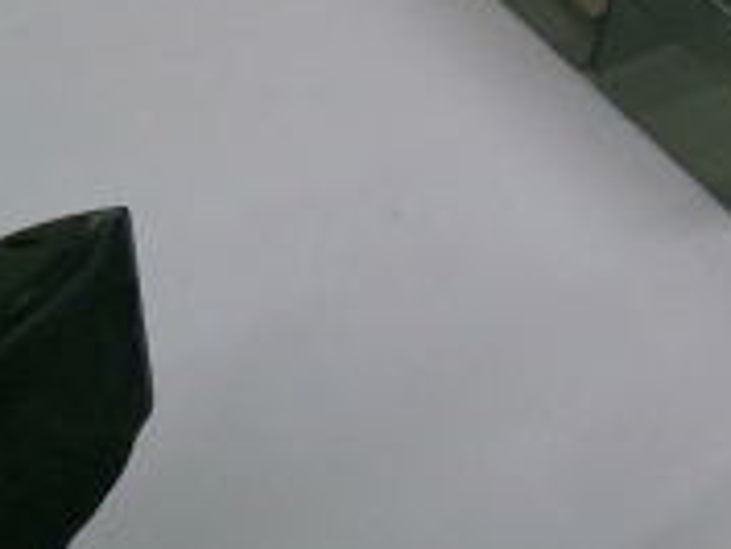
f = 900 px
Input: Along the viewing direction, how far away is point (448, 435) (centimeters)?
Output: Looks like 16.6 centimeters.
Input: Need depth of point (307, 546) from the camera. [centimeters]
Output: Maybe 15.2 centimeters.
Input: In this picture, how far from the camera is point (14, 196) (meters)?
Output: About 0.196 meters.
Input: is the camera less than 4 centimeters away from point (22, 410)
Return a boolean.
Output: False
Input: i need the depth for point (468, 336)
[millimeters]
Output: It's roughly 181 millimeters from the lens.
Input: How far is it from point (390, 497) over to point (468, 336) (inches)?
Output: Roughly 1.5 inches in a straight line.
